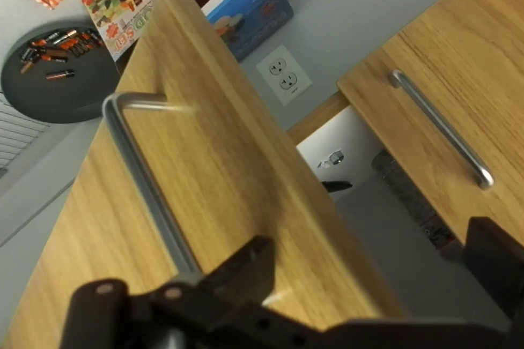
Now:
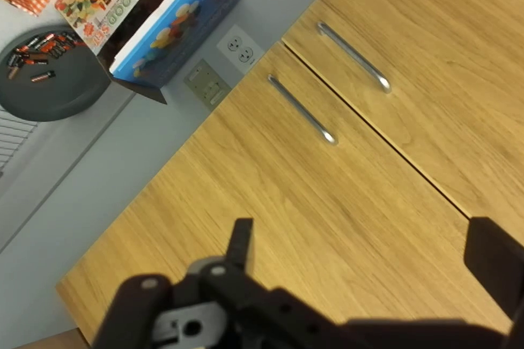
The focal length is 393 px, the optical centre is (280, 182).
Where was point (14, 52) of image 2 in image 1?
[29, 45]
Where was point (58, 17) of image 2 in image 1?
[83, 13]
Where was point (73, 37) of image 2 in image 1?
[98, 36]
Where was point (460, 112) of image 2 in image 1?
out of view
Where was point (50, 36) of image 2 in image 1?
[72, 32]
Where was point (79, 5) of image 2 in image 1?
[107, 2]
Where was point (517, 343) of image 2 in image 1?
on the gripper
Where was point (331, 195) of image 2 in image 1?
hidden
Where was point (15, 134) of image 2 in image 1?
[24, 133]
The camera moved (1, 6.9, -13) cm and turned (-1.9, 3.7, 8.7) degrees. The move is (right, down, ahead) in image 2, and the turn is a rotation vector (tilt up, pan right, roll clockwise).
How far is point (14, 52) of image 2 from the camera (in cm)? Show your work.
Match in image 1: (29, 45)
Lens distortion: small
With the camera's turn undone = (29, 45) rotated by (1.9, -3.7, -8.7) degrees = (-32, 67)
Parallax in x = -32 - 14 = -46 px
Pixels from centre = -32 - 280 = -312 px
Depth = (focal length * move right - pixels from centre * move ahead) / parallax = (393 * 1 - (-312) * (-13)) / (-46) = (393 - 4056) / (-46) = -3663 / (-46) = 79.6 cm
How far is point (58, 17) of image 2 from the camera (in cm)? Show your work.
Match in image 1: (83, 13)
Lens distortion: small
With the camera's turn undone = (83, 13) rotated by (1.9, -3.7, -8.7) degrees = (21, 26)
Parallax in x = 21 - 58 = -37 px
Pixels from centre = 21 - 280 = -259 px
Depth = (focal length * move right - pixels from centre * move ahead) / parallax = (393 * 1 - (-259) * (-13)) / (-37) = (393 - 3367) / (-37) = -2974 / (-37) = 80.4 cm
